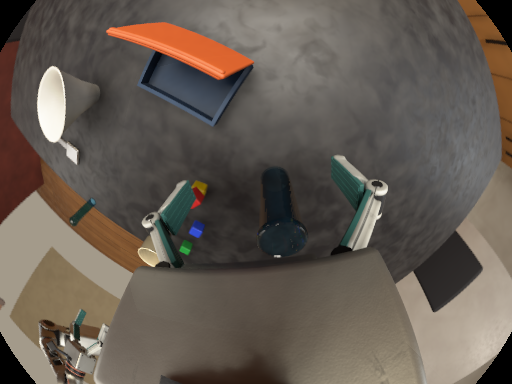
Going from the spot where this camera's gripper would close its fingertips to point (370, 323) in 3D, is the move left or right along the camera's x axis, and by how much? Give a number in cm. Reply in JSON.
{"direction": "right", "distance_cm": 2.5}

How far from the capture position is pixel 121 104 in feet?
0.653

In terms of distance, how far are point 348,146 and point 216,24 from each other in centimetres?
25.3

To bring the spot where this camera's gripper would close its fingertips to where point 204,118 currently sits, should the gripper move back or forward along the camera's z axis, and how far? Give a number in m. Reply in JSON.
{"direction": "forward", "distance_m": 0.026}

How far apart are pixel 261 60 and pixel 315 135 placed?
0.409ft

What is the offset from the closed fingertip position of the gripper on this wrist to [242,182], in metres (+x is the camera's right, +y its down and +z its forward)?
(-0.024, -0.001, 0.097)

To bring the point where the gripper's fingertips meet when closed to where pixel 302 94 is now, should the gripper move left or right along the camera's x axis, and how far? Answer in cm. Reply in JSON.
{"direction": "right", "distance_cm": 5.7}

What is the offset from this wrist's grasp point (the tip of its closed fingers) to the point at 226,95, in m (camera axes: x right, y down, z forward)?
(-0.041, -0.110, 0.028)

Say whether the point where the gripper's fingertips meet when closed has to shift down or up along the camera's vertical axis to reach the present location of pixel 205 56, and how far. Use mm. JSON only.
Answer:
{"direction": "up", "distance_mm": 90}

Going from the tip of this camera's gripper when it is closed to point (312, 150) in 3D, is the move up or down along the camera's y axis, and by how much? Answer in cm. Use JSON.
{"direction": "up", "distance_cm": 4.6}

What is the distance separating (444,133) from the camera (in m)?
0.191

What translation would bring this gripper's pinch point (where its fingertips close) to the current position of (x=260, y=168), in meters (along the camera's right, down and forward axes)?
(0.003, -0.021, 0.084)

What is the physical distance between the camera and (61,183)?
1.169 m

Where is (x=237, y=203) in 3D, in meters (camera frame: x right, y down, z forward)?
(-0.031, 0.019, 0.290)

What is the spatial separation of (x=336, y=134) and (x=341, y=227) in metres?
0.185

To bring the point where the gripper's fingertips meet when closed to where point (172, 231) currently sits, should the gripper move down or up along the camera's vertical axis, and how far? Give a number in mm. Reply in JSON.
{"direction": "down", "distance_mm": 47}

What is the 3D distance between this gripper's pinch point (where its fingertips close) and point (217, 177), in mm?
113

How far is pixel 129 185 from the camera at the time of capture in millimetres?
279

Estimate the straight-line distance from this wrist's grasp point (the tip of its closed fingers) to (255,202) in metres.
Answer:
0.120

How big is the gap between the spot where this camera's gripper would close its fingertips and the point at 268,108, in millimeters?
103
